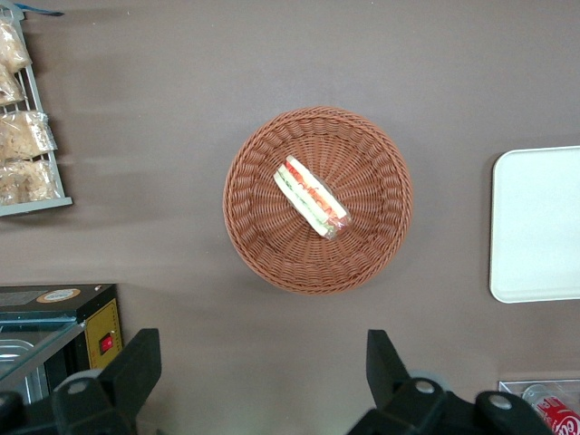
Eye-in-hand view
Query: If you measured straight from the spot at pixel (63, 116) to the spot at pixel (257, 113) with a ruler, what would you get? Use inches. Roughly is fine.
Result: Straight line: 13 inches.
Query: Give me the depth of the spot at pixel (59, 282). Use inches. Roughly is fine.
Result: The camera is 25 inches from the spot at pixel (59, 282).
Query: Q: distance between the spot at pixel (59, 282) and the spot at pixel (125, 343)? Use inches. Roughly is fine.
Result: ~6 inches
Query: depth of the spot at pixel (125, 343)
Use inches. Roughly is fine.
Result: The spot at pixel (125, 343) sits about 26 inches away.
Query: At what distance from the camera does the spot at pixel (257, 113) appear? Use inches. Roughly is fine.
Result: 23 inches.
Query: What's the depth of the spot at pixel (152, 33) in this frame? Use inches. Roughly is fine.
Result: Around 22 inches.
Query: Guess how far the spot at pixel (63, 116) is from the lens. Use inches. Roughly is fine.
Result: Its depth is about 23 inches.
